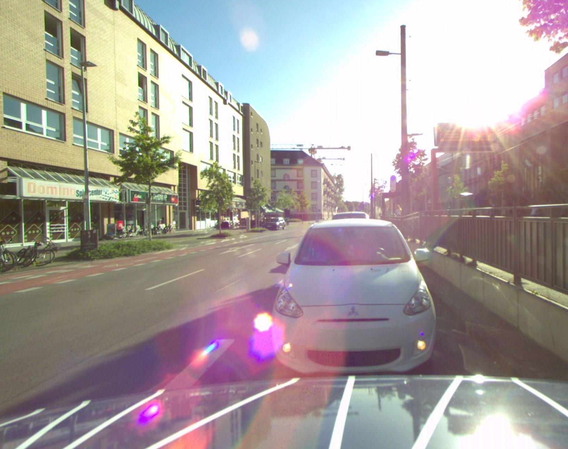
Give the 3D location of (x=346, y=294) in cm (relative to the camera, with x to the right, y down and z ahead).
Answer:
(64, 69, 309)

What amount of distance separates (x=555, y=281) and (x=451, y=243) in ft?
11.1

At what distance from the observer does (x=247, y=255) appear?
15096 millimetres

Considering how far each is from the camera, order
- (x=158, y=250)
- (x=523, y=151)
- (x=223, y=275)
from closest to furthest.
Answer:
(x=223, y=275) < (x=158, y=250) < (x=523, y=151)

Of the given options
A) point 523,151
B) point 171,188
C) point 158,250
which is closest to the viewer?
point 158,250

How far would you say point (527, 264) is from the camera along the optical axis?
314 cm

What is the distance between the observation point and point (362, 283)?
3.29m

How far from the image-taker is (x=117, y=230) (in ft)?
91.6

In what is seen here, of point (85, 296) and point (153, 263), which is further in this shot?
point (153, 263)

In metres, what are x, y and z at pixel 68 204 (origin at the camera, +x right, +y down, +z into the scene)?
(-13.24, -1.35, 24.02)

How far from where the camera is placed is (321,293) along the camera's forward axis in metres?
3.19

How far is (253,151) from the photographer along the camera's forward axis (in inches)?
2165

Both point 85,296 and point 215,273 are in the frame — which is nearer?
point 85,296

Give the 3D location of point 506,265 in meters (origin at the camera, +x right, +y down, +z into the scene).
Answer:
(2.90, 0.54, 3.62)

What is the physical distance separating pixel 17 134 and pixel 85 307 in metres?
16.8

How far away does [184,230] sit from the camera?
36898 mm

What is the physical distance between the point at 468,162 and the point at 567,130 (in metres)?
32.7

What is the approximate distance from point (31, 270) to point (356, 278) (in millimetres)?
14548

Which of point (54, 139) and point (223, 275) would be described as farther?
point (54, 139)

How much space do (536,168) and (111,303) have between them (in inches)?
2284

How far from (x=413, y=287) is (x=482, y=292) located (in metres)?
1.80

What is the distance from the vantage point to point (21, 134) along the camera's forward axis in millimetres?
20057

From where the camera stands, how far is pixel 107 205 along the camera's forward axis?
2667cm
